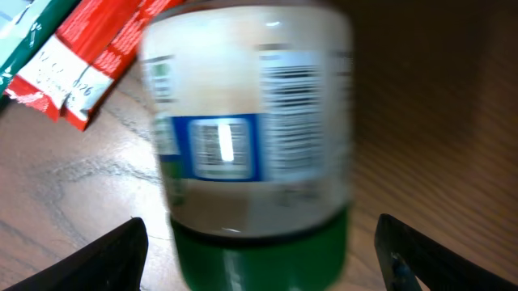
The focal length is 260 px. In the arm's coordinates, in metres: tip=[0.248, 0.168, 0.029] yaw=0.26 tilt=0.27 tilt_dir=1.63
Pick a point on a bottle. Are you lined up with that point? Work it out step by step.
Bottle: at (245, 59)
Where the gripper would land: (256, 240)
Offset right in the picture ≈ -0.004 m
Offset up in the picture ≈ 0.059 m
Picture right, in the arm's axes = (cos(yaw), sin(yaw)) = (cos(0.26), sin(0.26)) = (0.966, 0.257)
Picture up, in the arm's axes = (-sin(yaw), cos(yaw)) = (-0.257, 0.966)
Move = offset right × picture right + offset up × picture up = -0.004 × (0.966, 0.257) + 0.059 × (-0.257, 0.966) = (-0.019, 0.056) m
Goal = tip + move = (0.248, 0.168) + (-0.019, 0.056) = (0.229, 0.224) m
Distance to move = √((-0.019)² + 0.056²) = 0.059 m
Lined up (within 0.02 m)? 0.059 ≥ 0.02, so no
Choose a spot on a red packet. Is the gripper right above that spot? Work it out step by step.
Red packet: at (65, 79)
Where the gripper would land: (256, 240)
Offset right in the picture ≈ -0.079 m
Offset up in the picture ≈ 0.058 m
Picture right, in the arm's axes = (cos(yaw), sin(yaw)) = (cos(0.26), sin(0.26)) = (0.966, 0.257)
Picture up, in the arm's axes = (-sin(yaw), cos(yaw)) = (-0.257, 0.966)
Move = offset right × picture right + offset up × picture up = -0.079 × (0.966, 0.257) + 0.058 × (-0.257, 0.966) = (-0.091, 0.036) m
Goal = tip + move = (0.248, 0.168) + (-0.091, 0.036) = (0.157, 0.204) m
Distance to move = √((-0.091)² + 0.036²) = 0.098 m
Lined up (within 0.02 m)? 0.098 ≥ 0.02, so no
